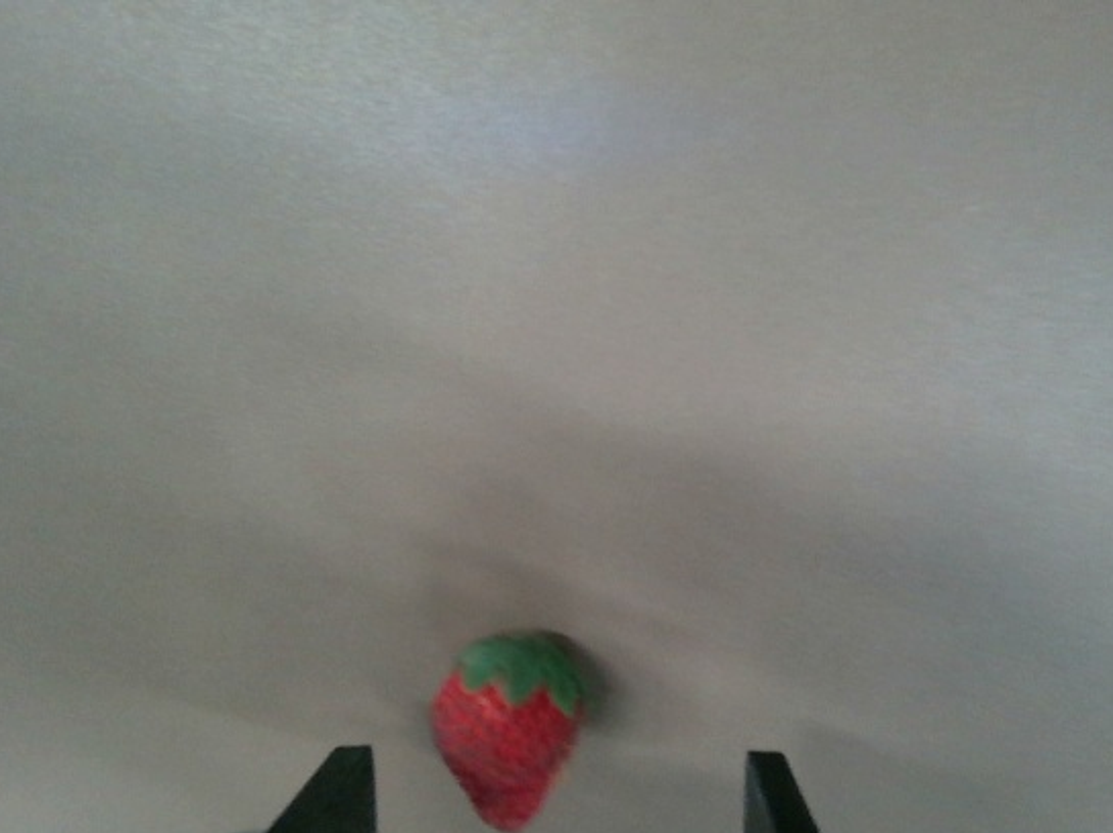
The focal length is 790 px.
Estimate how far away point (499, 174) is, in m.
0.152
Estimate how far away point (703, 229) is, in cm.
15.4
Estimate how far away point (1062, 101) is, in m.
0.147
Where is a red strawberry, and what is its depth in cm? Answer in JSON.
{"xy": [511, 705], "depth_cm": 15.6}
